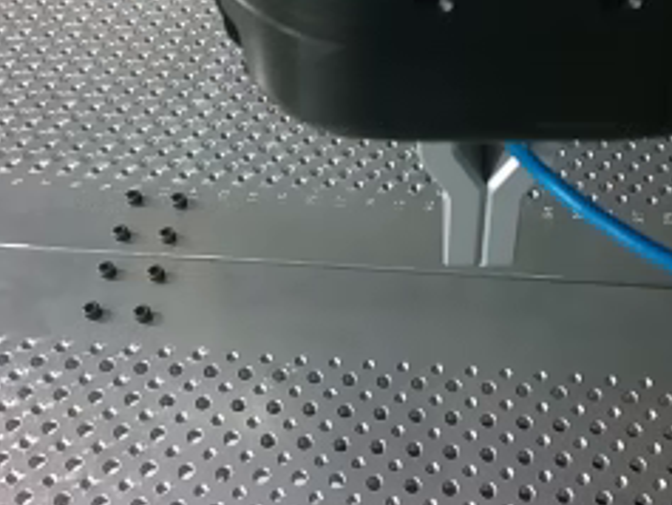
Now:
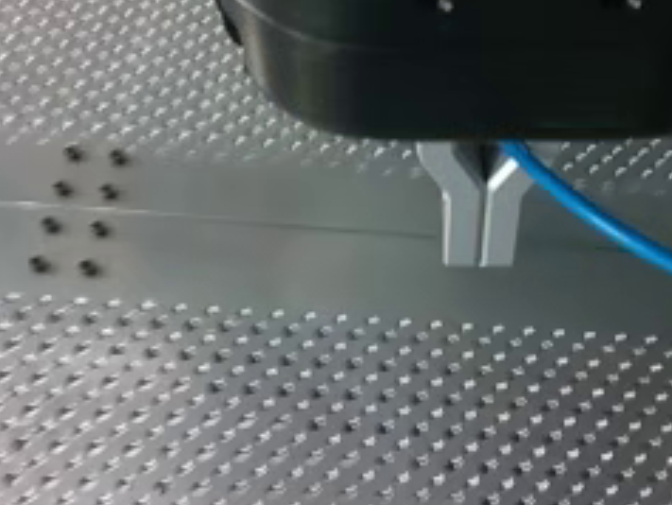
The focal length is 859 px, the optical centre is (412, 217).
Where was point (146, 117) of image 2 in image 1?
[208, 161]
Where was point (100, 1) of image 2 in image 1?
[171, 47]
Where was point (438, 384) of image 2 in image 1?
[508, 440]
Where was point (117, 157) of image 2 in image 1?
[178, 201]
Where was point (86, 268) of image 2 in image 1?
[141, 314]
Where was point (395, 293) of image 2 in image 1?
[461, 338]
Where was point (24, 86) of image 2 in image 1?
[91, 132]
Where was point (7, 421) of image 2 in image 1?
[51, 475]
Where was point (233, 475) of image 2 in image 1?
out of view
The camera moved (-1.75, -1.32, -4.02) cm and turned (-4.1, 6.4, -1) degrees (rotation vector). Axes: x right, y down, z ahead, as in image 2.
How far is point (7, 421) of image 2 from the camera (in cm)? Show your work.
Same point in image 1: (51, 475)
Lens distortion: small
Corrected for the turn = (51, 475) rotated by (4.1, -6.4, 1) degrees = (-64, 414)
Shift in x = -64 - 7 = -71 px
Pixels from centre = -64 - 412 = -476 px
Depth = (focal length * move right - pixels from centre * move ahead) / shift = (859 * (-1.75) - (-476) * (-4.02)) / (-71) = (-1503.25 - 1913.52) / (-71) = -3416.77 / (-71) = 48.1 cm
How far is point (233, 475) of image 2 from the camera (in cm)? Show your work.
Same point in image 1: out of view, so can't triangulate
Depth by eye ≈ 47.7 cm
